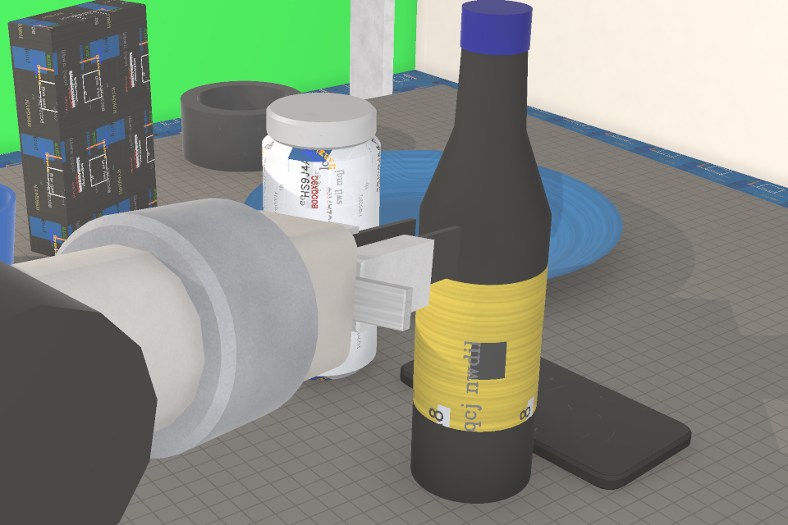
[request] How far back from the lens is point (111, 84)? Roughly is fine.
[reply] 83cm
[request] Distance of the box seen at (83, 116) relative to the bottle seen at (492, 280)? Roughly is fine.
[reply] 38cm
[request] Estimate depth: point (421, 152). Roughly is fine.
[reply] 99cm
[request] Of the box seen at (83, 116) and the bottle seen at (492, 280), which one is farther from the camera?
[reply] The box
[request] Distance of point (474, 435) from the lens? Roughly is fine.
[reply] 57cm
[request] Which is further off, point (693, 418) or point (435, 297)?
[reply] Point (693, 418)
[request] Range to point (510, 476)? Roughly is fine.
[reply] 59cm
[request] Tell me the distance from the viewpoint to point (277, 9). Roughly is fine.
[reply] 399cm
